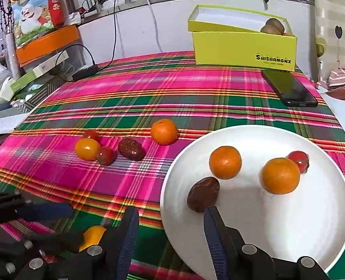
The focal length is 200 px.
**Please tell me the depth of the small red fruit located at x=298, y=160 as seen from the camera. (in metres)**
0.187 m

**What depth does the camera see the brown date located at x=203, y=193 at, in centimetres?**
17.7 cm

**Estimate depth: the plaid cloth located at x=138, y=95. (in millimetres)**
424 mm

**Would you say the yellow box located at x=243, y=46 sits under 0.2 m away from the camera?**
nope

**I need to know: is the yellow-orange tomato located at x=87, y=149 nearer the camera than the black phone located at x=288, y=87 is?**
yep

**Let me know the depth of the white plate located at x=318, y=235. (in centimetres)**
13.4 cm

